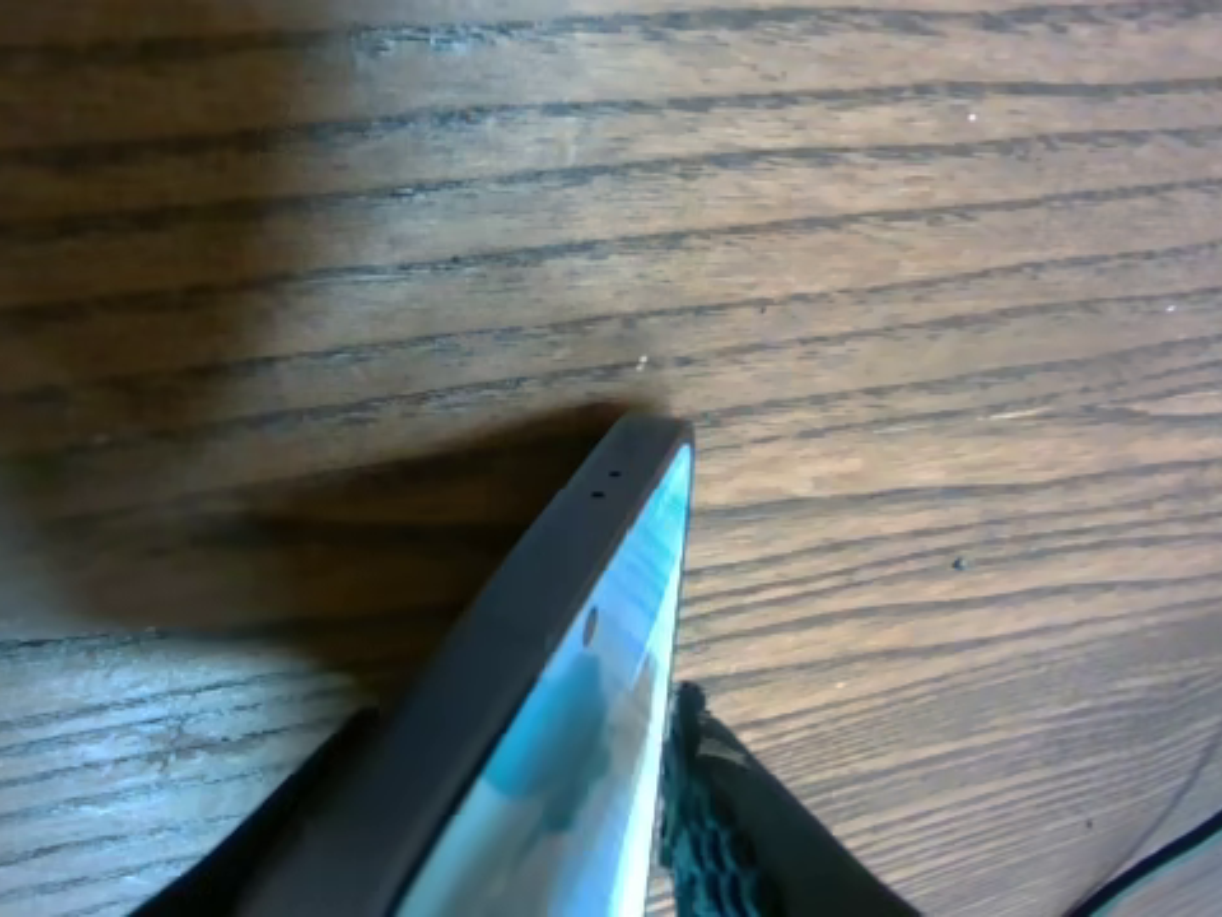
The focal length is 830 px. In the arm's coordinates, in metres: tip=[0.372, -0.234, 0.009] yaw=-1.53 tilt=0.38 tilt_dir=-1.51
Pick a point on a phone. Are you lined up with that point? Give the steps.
Phone: pixel (586, 648)
Where the gripper would land: (541, 752)
Offset right in the picture ≈ -0.001 m
Offset up in the picture ≈ 0.025 m
Picture right, in the arm's axes = (cos(yaw), sin(yaw)) = (cos(-1.53), sin(-1.53)) = (0.041, -0.999)
Picture up, in the arm's axes = (-sin(yaw), cos(yaw)) = (0.999, 0.041)
Move = offset right · picture right + offset up · picture up = -0.001 · (0.041, -0.999) + 0.025 · (0.999, 0.041) = (0.025, 0.002) m
New position = tip + move = (0.372, -0.234) + (0.025, 0.002) = (0.397, -0.232) m
Length of the move = √(0.025² + 0.002²) = 0.025 m
Lined up (within 0.02 m)? 0.025 ≥ 0.02, so no
